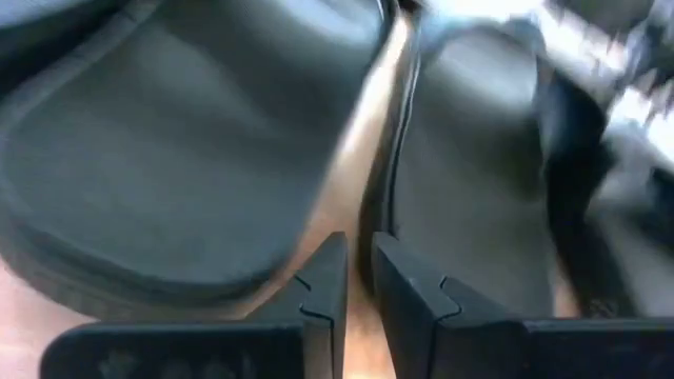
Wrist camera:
Is it pixel (535, 326) or pixel (431, 359) that's closer to the camera?
Answer: Pixel (535, 326) is closer to the camera.
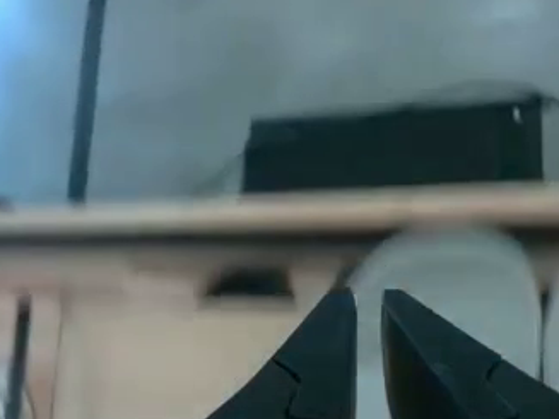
Is it pixel (429, 69) or pixel (38, 161) that's closer to the camera?
Answer: Pixel (429, 69) is closer to the camera.
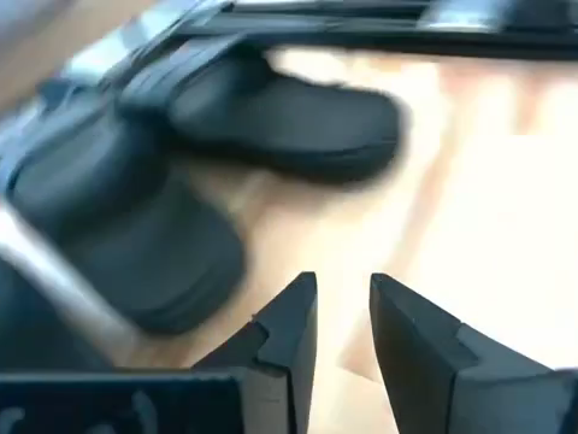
Is it pixel (36, 166) or the black slides at (279, 115) that's closer to the camera?
Answer: Pixel (36, 166) is closer to the camera.
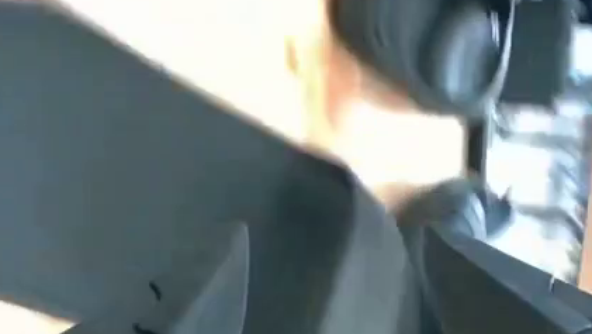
Is it the dark slide at (69, 151) or pixel (490, 272) that's closer to the camera?
Answer: Pixel (490, 272) is closer to the camera.
